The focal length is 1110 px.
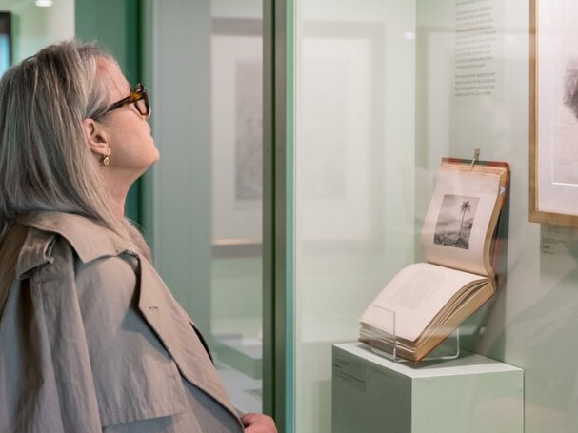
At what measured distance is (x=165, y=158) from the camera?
3.77 m

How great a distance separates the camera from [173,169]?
371 centimetres

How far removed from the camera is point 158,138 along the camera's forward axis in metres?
3.79

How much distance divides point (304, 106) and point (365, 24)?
289 millimetres

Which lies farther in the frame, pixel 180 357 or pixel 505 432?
pixel 505 432

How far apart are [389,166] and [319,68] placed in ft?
1.11

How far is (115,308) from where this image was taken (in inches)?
66.3

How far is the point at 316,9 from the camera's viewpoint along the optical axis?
2679 mm

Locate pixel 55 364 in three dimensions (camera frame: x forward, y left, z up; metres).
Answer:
(1.63, 0.34, -0.22)

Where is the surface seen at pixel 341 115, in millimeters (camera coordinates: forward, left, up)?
(2656, -126, 242)

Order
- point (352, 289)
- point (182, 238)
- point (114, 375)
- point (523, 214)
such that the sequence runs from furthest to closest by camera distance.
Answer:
point (182, 238) > point (352, 289) > point (523, 214) > point (114, 375)

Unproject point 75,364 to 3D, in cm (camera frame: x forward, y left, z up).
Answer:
(163, 31, -22)

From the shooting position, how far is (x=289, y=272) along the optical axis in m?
2.79

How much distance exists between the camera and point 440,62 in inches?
91.0

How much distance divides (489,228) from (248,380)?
1.13 m

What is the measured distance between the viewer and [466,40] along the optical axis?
2219 millimetres

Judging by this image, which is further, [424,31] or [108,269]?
[424,31]

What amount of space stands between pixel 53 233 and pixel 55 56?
1.15 ft

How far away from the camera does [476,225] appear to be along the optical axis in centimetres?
220

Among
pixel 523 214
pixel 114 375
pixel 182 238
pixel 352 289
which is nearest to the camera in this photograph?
pixel 114 375

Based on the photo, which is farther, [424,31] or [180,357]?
[424,31]

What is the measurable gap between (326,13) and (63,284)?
124 centimetres

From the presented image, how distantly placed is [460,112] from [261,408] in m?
1.11
